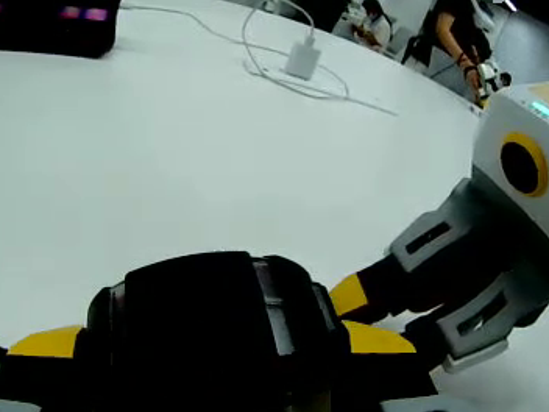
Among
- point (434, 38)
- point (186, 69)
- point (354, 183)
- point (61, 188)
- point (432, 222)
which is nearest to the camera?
point (432, 222)

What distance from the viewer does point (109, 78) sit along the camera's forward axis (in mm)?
311

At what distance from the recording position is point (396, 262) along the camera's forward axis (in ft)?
0.533

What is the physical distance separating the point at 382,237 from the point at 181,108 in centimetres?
23.2

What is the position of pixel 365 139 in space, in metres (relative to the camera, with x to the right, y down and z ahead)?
(0.126, -0.087, 0.432)

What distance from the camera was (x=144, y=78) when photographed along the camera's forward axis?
1.101ft

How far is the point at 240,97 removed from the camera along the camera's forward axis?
38.3cm

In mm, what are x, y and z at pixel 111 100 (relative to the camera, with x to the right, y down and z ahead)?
(-157, -102, 281)

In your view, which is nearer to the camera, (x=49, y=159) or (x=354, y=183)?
(x=49, y=159)

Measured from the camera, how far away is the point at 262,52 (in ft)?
1.857

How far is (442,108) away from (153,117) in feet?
2.935

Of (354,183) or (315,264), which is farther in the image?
(354,183)

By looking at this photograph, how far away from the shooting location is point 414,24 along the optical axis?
16.199 feet

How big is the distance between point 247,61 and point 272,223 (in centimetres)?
34.9

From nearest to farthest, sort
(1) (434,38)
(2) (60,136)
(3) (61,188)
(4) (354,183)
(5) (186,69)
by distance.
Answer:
(3) (61,188) → (2) (60,136) → (4) (354,183) → (5) (186,69) → (1) (434,38)

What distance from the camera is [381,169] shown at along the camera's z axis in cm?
38.5

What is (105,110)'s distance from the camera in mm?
267

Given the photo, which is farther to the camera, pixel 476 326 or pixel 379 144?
pixel 379 144

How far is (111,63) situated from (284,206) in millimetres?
276

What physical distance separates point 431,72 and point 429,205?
1.319 meters

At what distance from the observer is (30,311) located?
0.127 metres

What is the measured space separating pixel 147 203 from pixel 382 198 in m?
0.235

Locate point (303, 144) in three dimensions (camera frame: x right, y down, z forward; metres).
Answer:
(0.032, -0.066, 0.351)
